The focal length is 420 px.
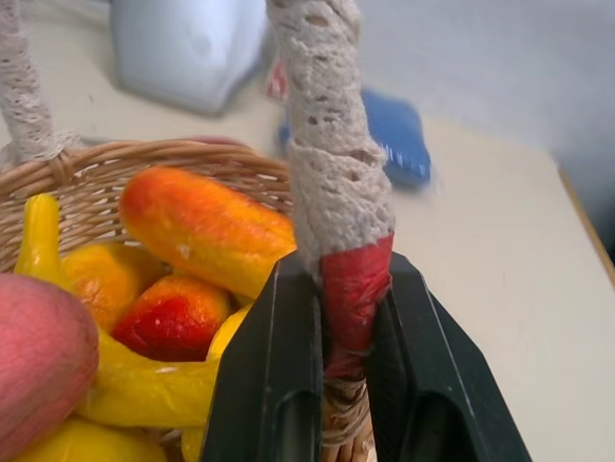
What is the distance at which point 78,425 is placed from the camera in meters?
0.141

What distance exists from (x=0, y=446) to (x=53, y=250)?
3.22 inches

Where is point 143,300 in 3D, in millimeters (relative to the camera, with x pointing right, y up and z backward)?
(-75, -32, -191)

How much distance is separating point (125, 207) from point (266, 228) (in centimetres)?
6.8

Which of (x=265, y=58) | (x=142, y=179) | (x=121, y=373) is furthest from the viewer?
(x=265, y=58)

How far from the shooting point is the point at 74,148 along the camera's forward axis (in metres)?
0.205

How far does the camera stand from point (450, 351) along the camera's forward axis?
0.203ft

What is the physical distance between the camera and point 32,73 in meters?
0.171

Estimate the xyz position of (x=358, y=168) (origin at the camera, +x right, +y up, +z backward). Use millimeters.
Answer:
(8, 10, -64)

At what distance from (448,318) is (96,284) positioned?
0.579ft

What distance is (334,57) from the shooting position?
2.47 inches

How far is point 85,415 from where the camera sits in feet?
0.468

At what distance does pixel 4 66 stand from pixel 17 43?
0.011 meters

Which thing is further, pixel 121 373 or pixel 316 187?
pixel 121 373

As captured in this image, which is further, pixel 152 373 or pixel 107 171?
pixel 107 171

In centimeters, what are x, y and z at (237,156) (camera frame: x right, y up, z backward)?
(-3.9, 4.2, -23.3)

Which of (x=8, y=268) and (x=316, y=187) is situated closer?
(x=316, y=187)

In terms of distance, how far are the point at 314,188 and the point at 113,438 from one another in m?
0.131

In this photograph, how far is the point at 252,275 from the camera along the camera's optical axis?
178 mm

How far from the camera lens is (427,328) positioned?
6.4 centimetres

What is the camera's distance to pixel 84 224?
21.9cm

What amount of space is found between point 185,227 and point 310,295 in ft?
0.421

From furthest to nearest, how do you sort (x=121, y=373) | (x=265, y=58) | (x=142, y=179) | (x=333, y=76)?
1. (x=265, y=58)
2. (x=142, y=179)
3. (x=121, y=373)
4. (x=333, y=76)
